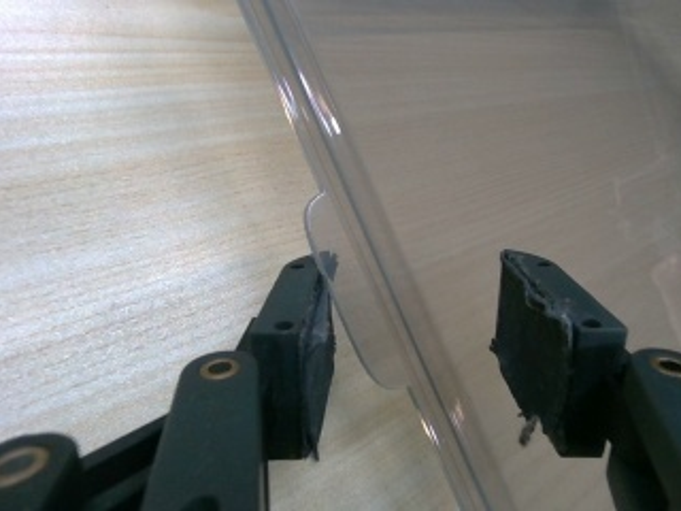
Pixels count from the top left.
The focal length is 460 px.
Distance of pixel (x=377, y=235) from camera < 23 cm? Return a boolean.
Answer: True
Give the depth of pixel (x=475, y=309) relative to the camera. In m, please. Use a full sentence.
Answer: In this image, the depth of pixel (x=475, y=309) is roughly 0.132 m.
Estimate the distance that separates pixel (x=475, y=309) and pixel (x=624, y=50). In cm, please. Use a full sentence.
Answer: From pixel (x=475, y=309) to pixel (x=624, y=50) it is 25.4 cm.
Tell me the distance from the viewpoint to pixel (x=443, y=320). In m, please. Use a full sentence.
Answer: Pixel (x=443, y=320) sits 0.123 m from the camera.
